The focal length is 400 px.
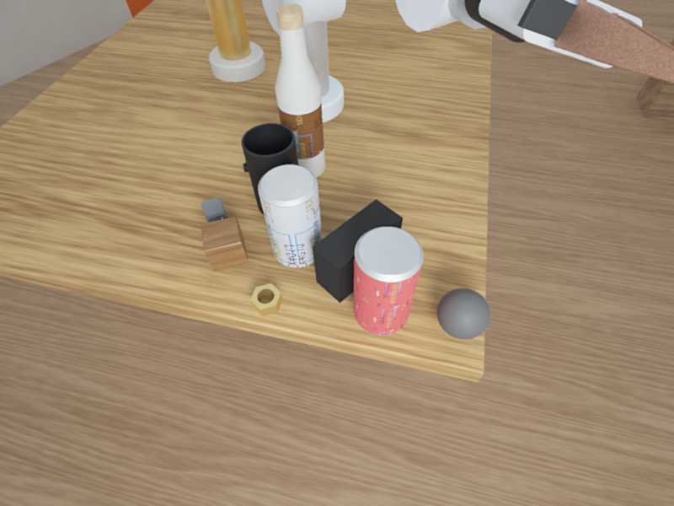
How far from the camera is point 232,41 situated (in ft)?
2.438

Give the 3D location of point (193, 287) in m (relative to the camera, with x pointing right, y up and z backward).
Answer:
(-0.182, -0.043, -0.503)

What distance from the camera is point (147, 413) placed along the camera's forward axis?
1066 millimetres

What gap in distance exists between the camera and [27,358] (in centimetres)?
116.7

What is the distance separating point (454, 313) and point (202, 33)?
0.875 metres

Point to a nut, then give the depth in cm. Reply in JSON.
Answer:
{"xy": [264, 293], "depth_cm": 48.6}

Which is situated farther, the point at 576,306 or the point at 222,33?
the point at 576,306

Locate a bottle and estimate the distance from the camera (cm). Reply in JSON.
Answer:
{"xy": [299, 90], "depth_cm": 50.1}

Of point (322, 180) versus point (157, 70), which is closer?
point (322, 180)

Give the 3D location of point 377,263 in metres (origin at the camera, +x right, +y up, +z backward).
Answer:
(0.037, -0.010, -0.370)

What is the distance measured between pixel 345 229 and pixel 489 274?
988mm

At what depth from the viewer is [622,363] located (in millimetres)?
1118

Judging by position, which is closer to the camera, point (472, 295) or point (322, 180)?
point (472, 295)

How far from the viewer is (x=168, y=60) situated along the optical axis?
848 mm

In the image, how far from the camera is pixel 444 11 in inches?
15.78

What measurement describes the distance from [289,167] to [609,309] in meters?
1.209

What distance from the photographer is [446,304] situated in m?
0.428

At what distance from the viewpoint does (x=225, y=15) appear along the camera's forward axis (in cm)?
70.7

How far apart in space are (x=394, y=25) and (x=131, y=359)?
1.139 meters

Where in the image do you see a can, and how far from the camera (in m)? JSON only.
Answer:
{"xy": [385, 278], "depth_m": 0.362}
